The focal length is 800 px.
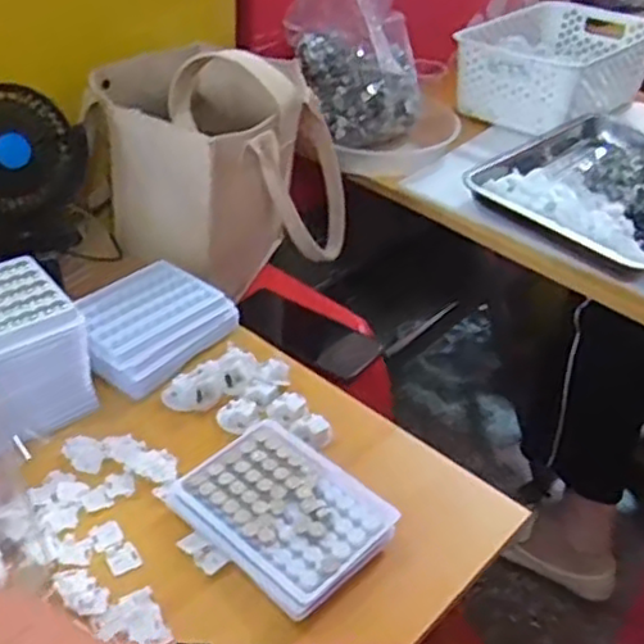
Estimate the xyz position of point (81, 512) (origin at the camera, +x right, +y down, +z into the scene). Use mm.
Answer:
(-165, 130, 535)

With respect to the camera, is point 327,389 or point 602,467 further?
point 602,467

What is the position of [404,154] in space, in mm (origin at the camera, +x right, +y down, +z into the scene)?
(109, -222, 1083)

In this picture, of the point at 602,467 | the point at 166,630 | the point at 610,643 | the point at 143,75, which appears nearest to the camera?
the point at 166,630

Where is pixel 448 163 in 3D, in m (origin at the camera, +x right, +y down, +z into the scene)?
(0.166, -0.208, 1.076)

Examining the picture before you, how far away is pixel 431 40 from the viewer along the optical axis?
1458 mm

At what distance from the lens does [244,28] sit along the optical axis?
104.4 cm

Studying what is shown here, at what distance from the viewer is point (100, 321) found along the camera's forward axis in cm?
63.9

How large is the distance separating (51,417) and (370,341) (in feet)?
1.155

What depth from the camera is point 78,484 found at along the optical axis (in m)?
0.552

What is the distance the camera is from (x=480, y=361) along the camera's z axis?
151.8 cm

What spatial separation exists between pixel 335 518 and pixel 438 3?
3.715 feet

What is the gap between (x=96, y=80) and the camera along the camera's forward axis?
31.43 inches

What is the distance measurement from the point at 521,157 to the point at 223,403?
0.750 meters

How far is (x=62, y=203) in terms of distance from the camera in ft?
2.328

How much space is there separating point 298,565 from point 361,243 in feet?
3.173

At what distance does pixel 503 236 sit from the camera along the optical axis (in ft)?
3.103

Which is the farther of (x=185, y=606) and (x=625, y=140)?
(x=625, y=140)

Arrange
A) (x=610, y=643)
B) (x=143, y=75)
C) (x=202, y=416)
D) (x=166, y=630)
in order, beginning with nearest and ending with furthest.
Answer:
(x=166, y=630), (x=202, y=416), (x=143, y=75), (x=610, y=643)

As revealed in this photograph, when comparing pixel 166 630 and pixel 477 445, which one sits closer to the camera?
pixel 166 630

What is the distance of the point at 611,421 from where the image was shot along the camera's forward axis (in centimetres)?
120.0

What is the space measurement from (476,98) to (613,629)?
0.765 m

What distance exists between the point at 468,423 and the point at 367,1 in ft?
2.370
